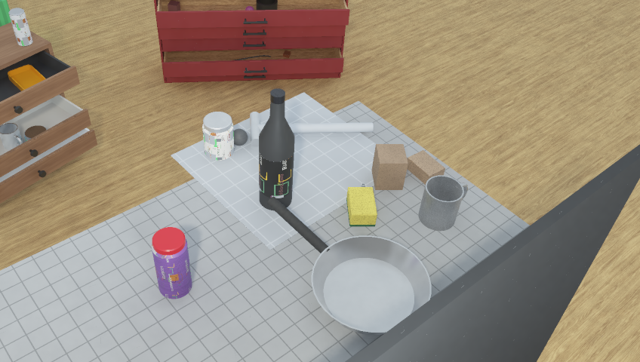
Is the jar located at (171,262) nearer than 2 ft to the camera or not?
no
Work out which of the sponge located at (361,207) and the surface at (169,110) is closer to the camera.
the sponge located at (361,207)
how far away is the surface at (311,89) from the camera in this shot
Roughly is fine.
approximately 10 ft
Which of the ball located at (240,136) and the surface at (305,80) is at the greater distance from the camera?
the surface at (305,80)
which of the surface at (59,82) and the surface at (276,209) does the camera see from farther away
the surface at (59,82)
